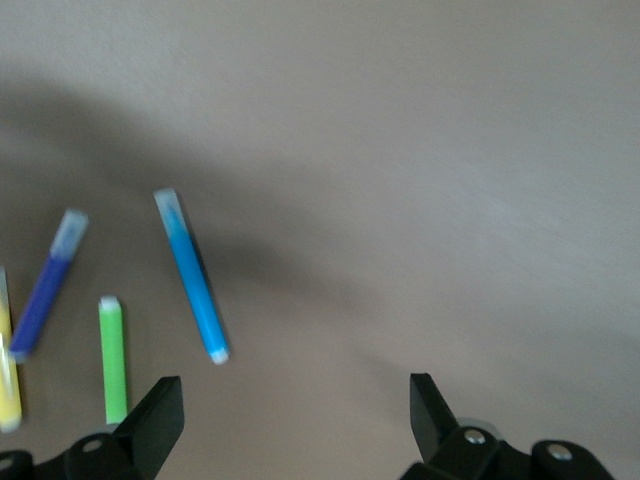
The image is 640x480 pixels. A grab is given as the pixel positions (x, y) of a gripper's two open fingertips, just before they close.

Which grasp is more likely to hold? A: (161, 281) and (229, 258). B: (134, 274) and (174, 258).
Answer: A

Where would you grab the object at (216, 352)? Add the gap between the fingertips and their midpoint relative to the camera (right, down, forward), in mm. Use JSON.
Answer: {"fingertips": [[176, 286], [220, 271]], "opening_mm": 37, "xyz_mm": [-92, 28, 287]}

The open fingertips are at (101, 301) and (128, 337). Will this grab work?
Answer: No

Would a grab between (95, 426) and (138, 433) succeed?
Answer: No

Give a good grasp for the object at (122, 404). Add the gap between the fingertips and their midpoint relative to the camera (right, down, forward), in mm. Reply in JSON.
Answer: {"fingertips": [[96, 362], [139, 364]], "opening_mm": 37, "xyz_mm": [-161, 96, 302]}

